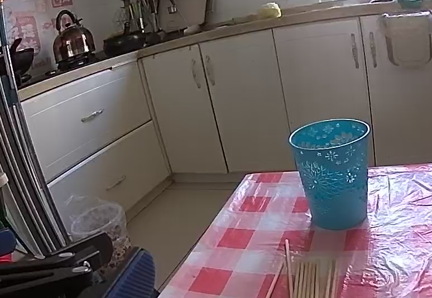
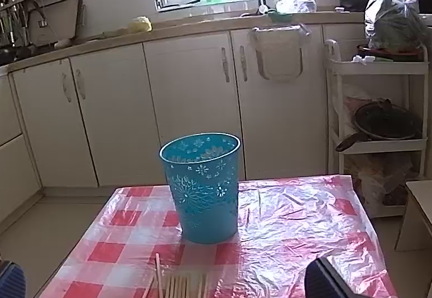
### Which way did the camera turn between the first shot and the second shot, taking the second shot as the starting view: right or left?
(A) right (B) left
(B) left

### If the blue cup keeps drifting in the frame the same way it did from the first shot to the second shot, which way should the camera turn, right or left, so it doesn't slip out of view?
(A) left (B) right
(A) left

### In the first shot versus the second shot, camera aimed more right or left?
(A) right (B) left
(B) left

